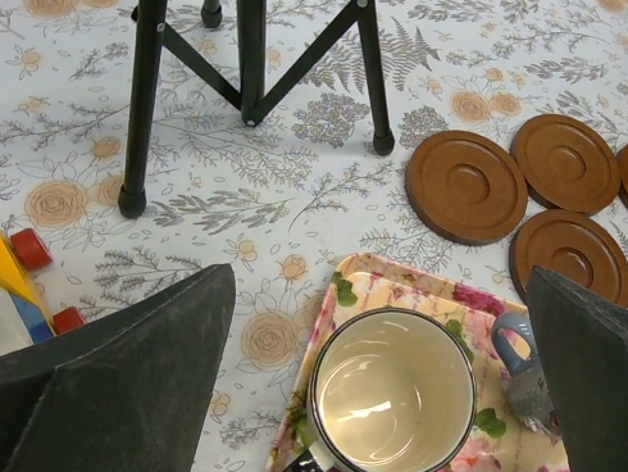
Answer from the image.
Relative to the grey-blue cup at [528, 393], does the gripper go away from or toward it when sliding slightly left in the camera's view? away from
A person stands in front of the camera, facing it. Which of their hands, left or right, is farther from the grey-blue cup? right
